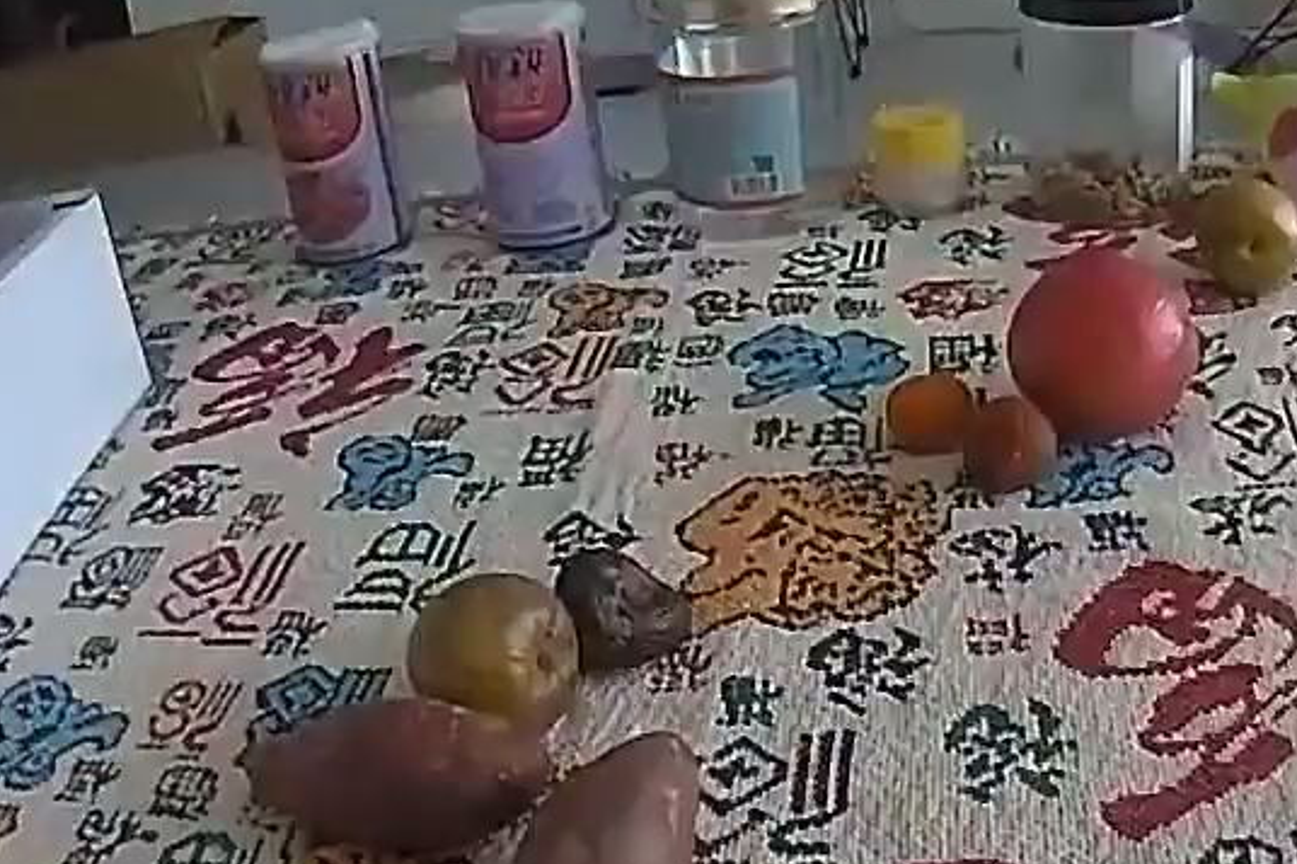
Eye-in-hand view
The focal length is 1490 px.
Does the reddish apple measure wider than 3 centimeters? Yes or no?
yes

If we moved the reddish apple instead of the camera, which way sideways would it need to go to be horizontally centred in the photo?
left

